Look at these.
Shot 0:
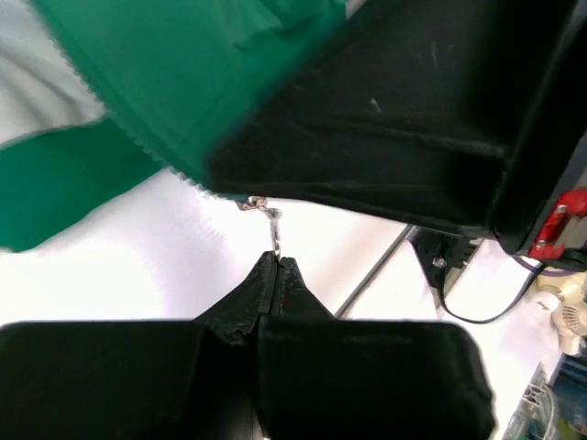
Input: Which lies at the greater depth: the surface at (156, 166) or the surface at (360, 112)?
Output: surface at (156, 166)
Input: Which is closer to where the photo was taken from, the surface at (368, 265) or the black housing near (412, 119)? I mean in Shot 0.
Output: black housing near (412, 119)
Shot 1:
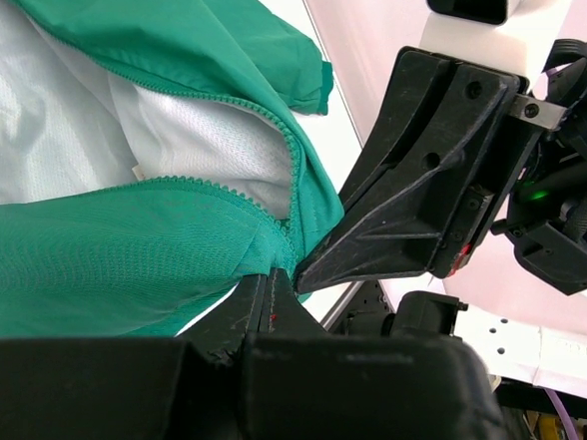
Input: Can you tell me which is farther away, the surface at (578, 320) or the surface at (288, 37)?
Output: surface at (578, 320)
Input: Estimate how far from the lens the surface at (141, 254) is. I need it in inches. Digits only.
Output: 5.7
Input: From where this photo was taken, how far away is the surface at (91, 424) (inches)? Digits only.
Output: 1.1
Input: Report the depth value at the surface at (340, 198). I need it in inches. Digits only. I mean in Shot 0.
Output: 4.1
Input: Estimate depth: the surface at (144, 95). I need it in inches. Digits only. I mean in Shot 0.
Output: 3.9
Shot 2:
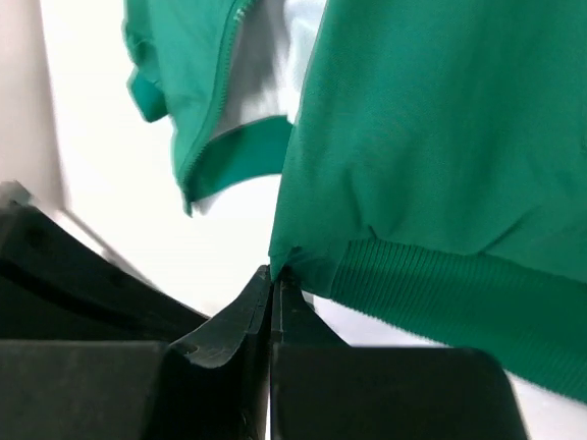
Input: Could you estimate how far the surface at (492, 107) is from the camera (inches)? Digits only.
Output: 5.8
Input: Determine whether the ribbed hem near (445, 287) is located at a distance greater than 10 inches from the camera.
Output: nope
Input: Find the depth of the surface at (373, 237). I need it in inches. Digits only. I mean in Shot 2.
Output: 5.8
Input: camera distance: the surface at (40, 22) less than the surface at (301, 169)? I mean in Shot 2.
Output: nope
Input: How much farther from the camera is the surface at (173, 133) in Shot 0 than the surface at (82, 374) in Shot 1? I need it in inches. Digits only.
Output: 2.9
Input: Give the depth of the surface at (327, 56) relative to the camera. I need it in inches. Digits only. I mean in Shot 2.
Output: 5.2
